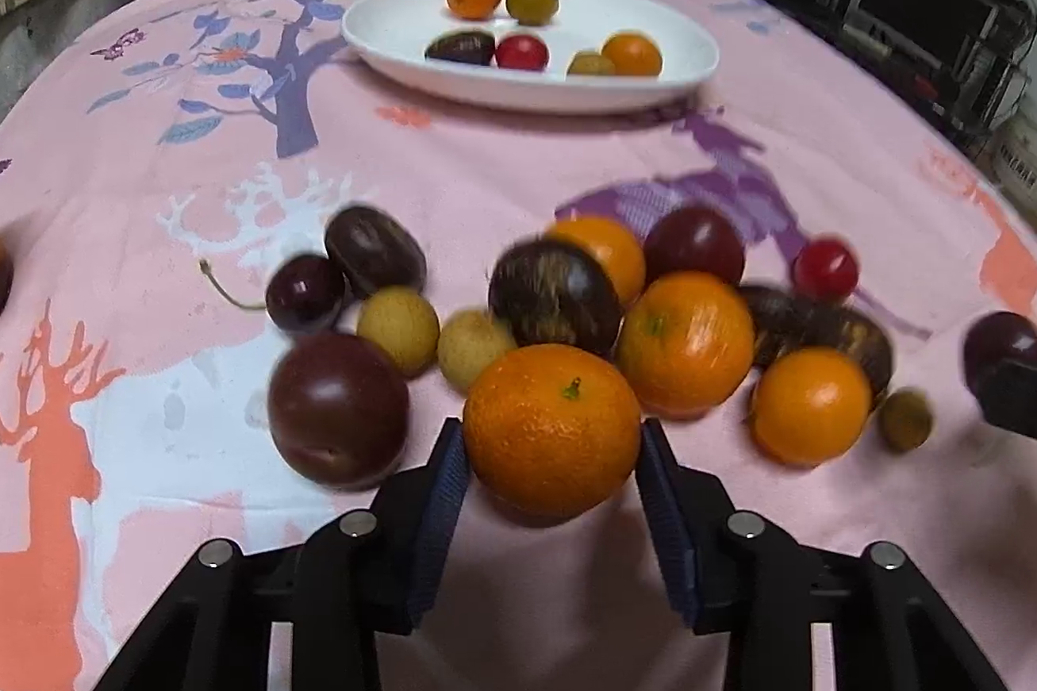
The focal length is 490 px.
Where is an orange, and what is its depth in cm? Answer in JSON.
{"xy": [554, 429], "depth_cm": 10.2}
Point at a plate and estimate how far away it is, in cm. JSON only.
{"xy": [685, 84], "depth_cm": 23.8}
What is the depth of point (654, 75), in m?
0.262
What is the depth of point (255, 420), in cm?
12.9
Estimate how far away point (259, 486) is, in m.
0.117
